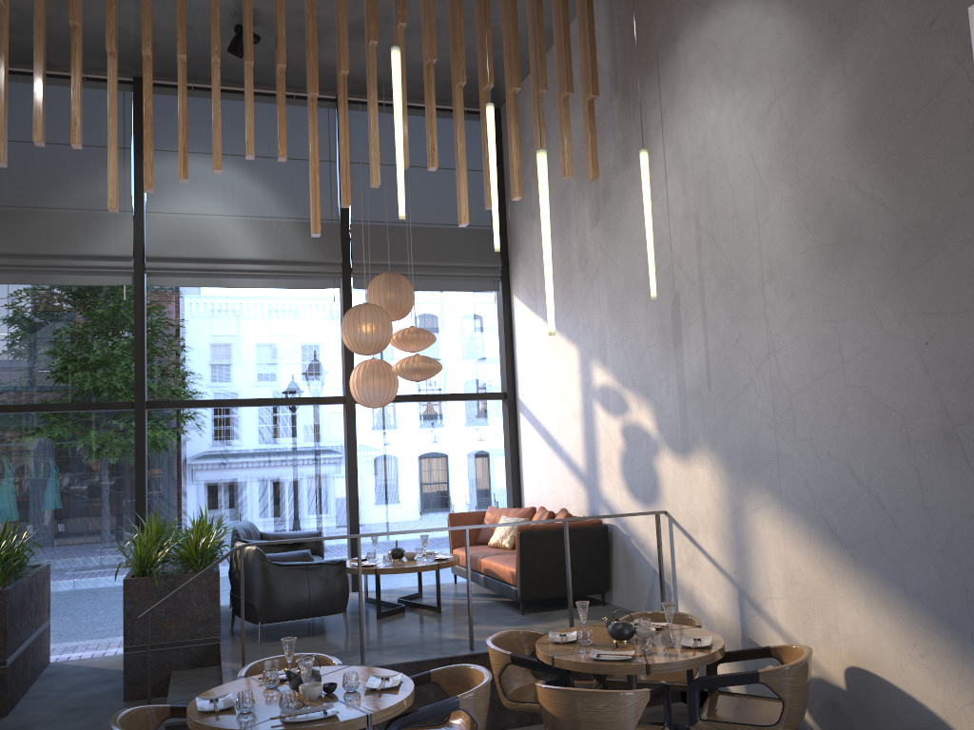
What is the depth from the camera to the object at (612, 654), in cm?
459.1
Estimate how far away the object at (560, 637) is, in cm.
507.8
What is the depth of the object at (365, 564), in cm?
741.2
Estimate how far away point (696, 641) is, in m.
4.782
